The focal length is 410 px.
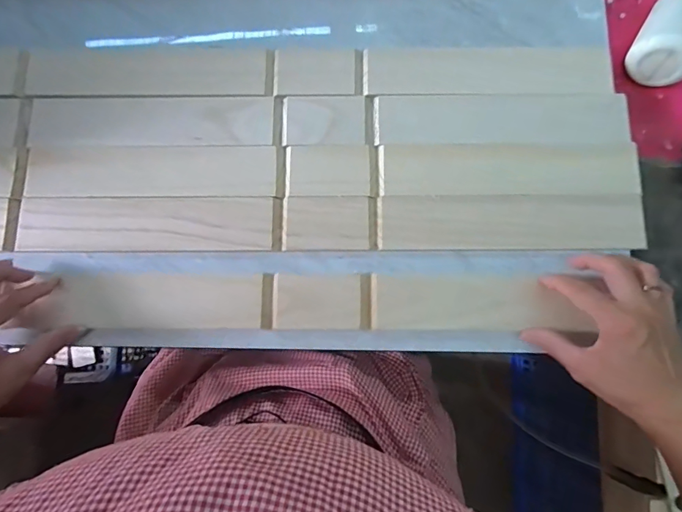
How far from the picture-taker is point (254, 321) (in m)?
0.420

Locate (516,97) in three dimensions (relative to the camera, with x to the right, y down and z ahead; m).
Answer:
(0.197, -0.178, 0.461)

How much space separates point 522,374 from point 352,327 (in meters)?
0.776

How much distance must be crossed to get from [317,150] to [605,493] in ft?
2.200

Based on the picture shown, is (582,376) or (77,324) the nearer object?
(582,376)

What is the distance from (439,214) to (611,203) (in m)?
0.179

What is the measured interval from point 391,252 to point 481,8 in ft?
1.003

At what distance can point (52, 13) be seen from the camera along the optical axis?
50.1 cm

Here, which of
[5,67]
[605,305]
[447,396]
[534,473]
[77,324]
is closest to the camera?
[605,305]

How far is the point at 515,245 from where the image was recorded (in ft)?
1.383

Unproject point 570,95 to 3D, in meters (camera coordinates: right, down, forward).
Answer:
(0.253, -0.176, 0.451)

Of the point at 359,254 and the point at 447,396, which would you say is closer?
the point at 359,254

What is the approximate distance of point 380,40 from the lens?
0.468 m

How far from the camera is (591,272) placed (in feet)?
1.262

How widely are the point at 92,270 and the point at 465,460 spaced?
94.8cm

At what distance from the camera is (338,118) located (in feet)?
1.491

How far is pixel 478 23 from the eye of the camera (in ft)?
1.550

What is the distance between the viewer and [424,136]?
45.3cm

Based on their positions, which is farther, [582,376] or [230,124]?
[230,124]

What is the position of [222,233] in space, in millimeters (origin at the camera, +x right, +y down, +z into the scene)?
(-122, -23, 432)

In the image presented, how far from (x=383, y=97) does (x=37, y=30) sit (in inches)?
16.24

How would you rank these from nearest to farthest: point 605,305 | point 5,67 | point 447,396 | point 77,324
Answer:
point 605,305
point 77,324
point 5,67
point 447,396

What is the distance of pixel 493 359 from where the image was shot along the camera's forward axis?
1.044 m
